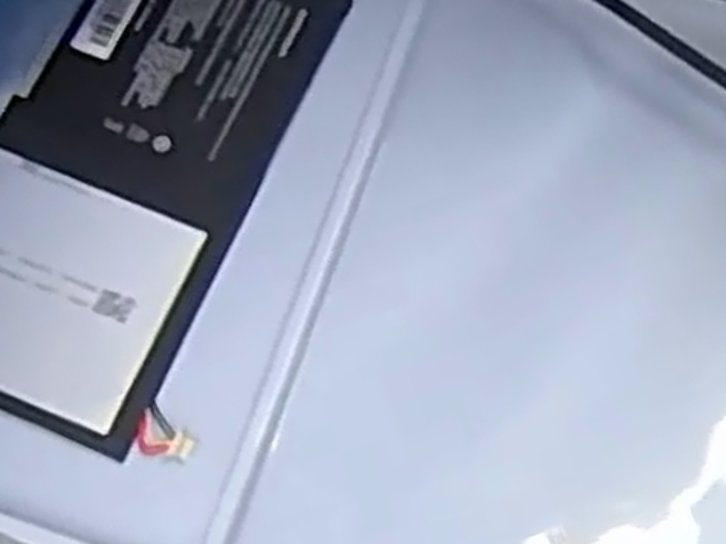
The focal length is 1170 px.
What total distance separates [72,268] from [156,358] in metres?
0.04

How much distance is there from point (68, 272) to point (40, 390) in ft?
0.13

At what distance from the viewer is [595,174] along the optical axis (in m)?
0.39

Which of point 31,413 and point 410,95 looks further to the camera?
point 410,95

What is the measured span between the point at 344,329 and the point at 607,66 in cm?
12.6

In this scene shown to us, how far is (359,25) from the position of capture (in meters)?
0.40

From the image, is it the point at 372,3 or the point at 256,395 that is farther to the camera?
the point at 372,3

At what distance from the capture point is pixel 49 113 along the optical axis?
0.39 m

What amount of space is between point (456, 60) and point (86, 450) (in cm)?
17.8

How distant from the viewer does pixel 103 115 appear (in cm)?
39.1

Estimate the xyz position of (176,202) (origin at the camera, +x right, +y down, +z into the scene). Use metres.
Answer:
(-0.060, -0.022, 0.377)

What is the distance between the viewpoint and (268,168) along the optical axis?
0.39 metres

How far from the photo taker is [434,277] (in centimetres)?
37.9

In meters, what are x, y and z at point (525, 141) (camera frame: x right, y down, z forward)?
(0.054, -0.043, 0.393)

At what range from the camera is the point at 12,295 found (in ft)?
1.21

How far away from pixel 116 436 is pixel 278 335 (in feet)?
0.19

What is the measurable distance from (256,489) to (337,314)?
62 mm

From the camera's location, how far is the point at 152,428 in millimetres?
351

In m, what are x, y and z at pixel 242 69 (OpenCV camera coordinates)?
(-0.041, -0.068, 0.395)

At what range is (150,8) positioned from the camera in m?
0.40
